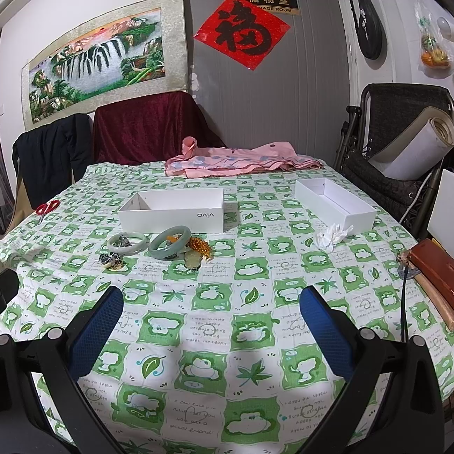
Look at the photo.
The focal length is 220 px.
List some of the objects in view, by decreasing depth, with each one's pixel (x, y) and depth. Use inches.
- black jacket: [46, 155], 32.8 in
- pink cloth: [193, 162], 27.6 in
- red scissors: [44, 209], 20.1 in
- white cardboard box: [332, 204], 16.9 in
- white cardboard box: [200, 210], 13.3 in
- jade bangle: [127, 251], 12.2 in
- crumpled white tissue: [325, 240], 12.0 in
- jade bangle: [176, 247], 11.6 in

